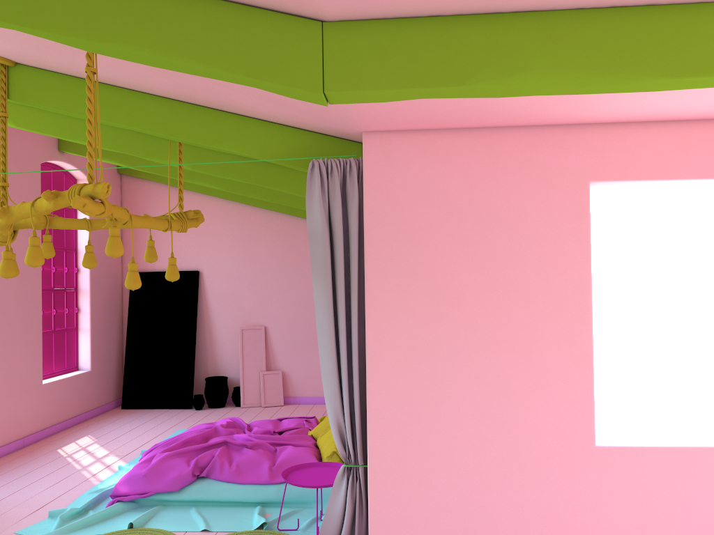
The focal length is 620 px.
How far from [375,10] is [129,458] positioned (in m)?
6.30

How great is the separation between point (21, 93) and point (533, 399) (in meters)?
4.18

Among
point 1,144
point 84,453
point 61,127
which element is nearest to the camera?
point 1,144

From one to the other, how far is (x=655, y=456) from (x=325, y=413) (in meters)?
6.06

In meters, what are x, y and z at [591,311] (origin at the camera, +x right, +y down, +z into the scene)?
(1.46, 0.23, 3.84)

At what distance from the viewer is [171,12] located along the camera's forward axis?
2.34m

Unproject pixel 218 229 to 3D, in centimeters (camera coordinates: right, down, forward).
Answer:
(-229, -75, 1021)

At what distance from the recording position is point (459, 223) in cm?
391

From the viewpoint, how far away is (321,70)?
2285 mm

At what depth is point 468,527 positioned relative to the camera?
3.89 m

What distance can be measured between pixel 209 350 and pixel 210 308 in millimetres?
701

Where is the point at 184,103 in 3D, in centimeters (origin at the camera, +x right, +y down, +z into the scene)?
(-123, -122, 441)

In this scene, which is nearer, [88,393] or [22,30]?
[22,30]

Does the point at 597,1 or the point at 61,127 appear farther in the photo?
the point at 61,127

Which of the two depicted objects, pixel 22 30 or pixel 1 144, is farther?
pixel 1 144

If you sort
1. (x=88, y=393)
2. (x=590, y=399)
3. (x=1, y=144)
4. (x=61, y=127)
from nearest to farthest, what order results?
(x=590, y=399), (x=1, y=144), (x=61, y=127), (x=88, y=393)

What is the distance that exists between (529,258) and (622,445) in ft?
4.24

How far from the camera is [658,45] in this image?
2.18m

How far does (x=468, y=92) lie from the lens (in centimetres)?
230

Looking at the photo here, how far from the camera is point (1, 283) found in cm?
728

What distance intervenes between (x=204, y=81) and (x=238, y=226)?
6612 millimetres

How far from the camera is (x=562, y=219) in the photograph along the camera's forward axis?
152 inches

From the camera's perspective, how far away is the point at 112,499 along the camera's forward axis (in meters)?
5.59
